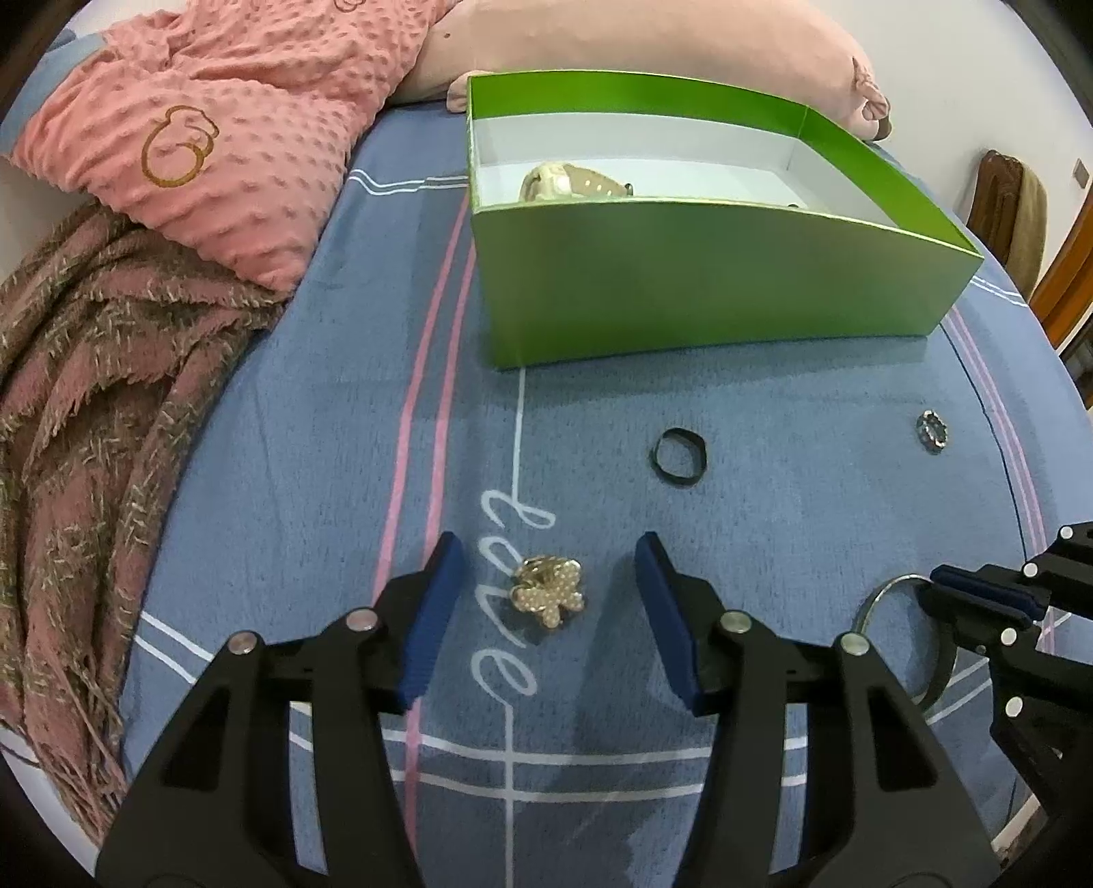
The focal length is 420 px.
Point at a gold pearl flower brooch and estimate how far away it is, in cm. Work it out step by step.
Location: (547, 591)
Opposite edges: (508, 597), (581, 589)
Apparent size = sqrt((581 - 508)**2 + (597 - 589)**2) = 73 px
True size ~ 2.1 cm
Distance = focal length * true size / apparent size = 420 * 2.1 / 73 = 12.1 cm
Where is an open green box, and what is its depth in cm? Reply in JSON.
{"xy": [684, 287], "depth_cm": 13.6}
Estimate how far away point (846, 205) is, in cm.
22.2
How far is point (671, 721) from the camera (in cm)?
10.0
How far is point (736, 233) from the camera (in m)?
0.115
